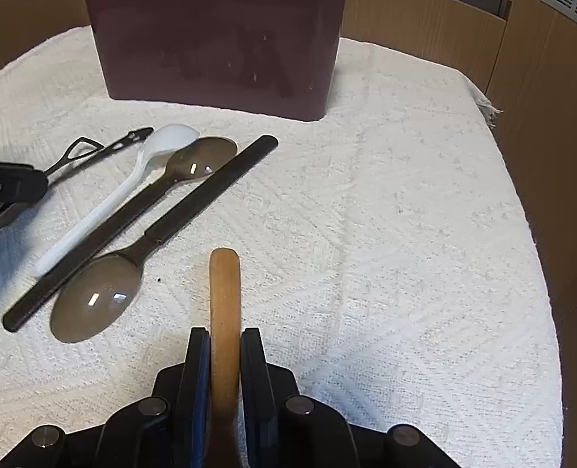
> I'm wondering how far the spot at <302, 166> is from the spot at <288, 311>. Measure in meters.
0.10 m
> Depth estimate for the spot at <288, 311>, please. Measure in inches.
About 6 in.
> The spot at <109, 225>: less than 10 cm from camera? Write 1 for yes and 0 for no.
0
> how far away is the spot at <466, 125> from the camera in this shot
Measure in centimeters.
It's roughly 28 cm from the lens.
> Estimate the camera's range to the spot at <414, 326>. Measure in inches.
Looks like 6 in.
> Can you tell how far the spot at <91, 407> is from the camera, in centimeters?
Maybe 10 cm.
